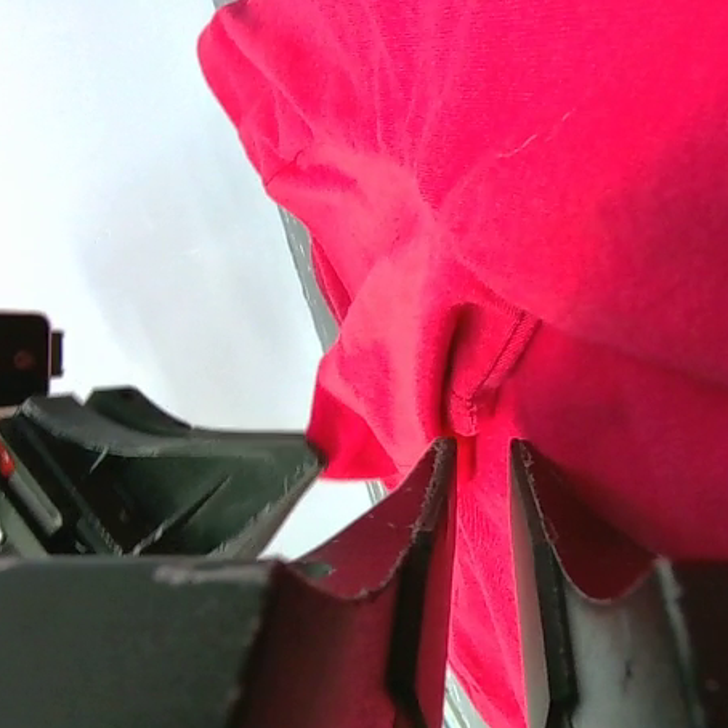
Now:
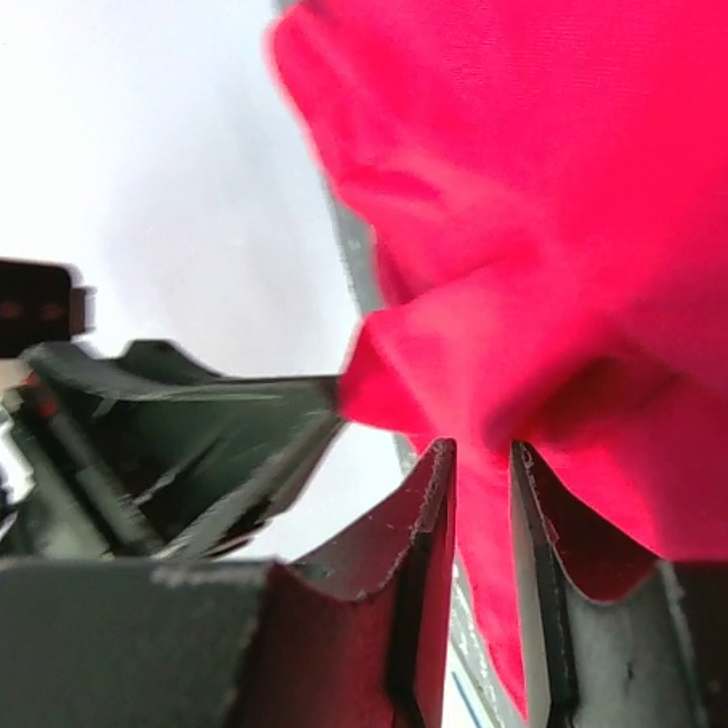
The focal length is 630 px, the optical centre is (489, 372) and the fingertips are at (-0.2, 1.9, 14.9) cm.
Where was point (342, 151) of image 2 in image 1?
[267, 150]
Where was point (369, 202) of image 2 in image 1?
[296, 199]
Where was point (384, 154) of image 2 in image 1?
[302, 149]
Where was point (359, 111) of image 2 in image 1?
[280, 108]
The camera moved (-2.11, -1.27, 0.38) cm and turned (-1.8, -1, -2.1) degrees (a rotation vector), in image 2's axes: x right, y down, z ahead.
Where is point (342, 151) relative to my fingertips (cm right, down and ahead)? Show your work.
Same point in image 1: (267, 150)
Lens distortion: small
With the camera's turn undone = (267, 150) rotated by (1.8, 1, 2.1) degrees = (285, 121)
Shift in x = 285 − 342 = -57 px
Pixels from centre = 285 − 489 = -204 px
Depth = (focal length × move right − pixels from centre × move ahead) / shift = (630 × (-2.11) − (-204) × 0.38) / (-57) = (-1329.3 − (-77.52)) / (-57) = -1251.78 / (-57) = 22.0 cm
Right of the camera = (x − centre x) × depth / focal length = (342 − 489) × 22.0 / 630 = -5.1 cm
Down from the camera = (y − centre y) × depth / focal length = (151 − 372) × 22.0 / 630 = -7.7 cm
From the fingertips = (right, down, depth) − fingertips = (-5.1, -7.7, 22.0) − (-0.2, 1.9, 14.9) = (-4.9, -9.6, 7.1) cm
Between the fingers? no
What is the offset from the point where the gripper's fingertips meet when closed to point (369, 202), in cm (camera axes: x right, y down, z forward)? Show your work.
Same point in image 1: (296, 199)
Lens distortion: small
With the camera's turn undone = (296, 199) rotated by (1.8, 1, 2.1) degrees = (313, 172)
Shift in x = 313 − 369 = -56 px
Pixels from centre = 313 − 489 = -176 px
Depth = (focal length × move right − pixels from centre × move ahead) / shift = (630 × (-2.11) − (-176) × 0.38) / (-56) = (-1329.3 − (-66.88)) / (-56) = -1262.42 / (-56) = 22.5 cm
Right of the camera = (x − centre x) × depth / focal length = (369 − 489) × 22.5 / 630 = -4.3 cm
Down from the camera = (y − centre y) × depth / focal length = (202 − 372) × 22.5 / 630 = -6.1 cm
From the fingertips = (right, down, depth) − fingertips = (-4.3, -6.1, 22.5) − (-0.2, 1.9, 14.9) = (-4.1, -8.0, 7.6) cm
Between the fingers? no
